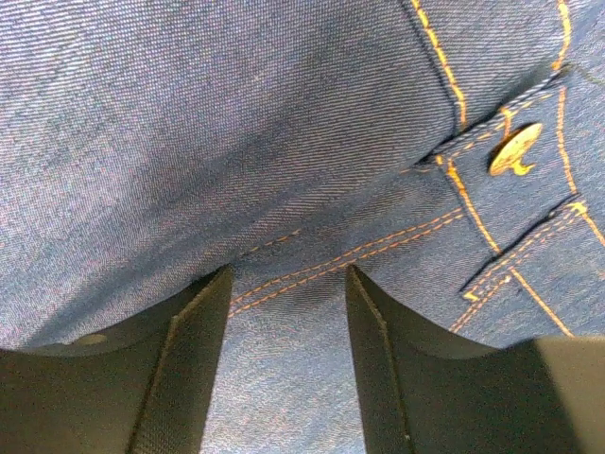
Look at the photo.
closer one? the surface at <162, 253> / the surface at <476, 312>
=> The surface at <162, 253>
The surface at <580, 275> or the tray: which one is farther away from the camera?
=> I'd need a view that shows the tray, and this one doesn't.
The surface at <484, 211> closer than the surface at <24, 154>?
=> No
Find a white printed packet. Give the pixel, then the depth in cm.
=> I can't spot any white printed packet.
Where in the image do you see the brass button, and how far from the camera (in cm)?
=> <515, 150>, 13.3 centimeters
